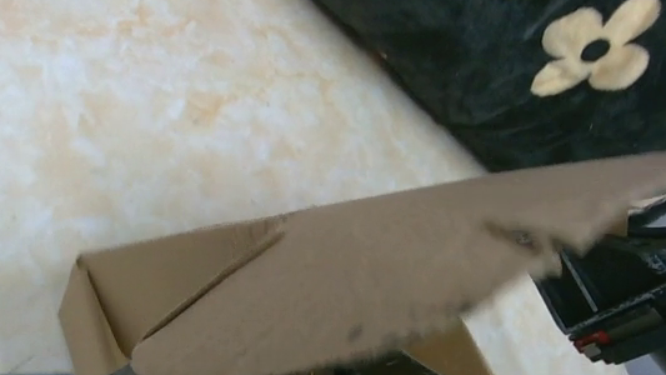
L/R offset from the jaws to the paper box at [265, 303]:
Left by 0.3 centimetres
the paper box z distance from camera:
9.5 centimetres
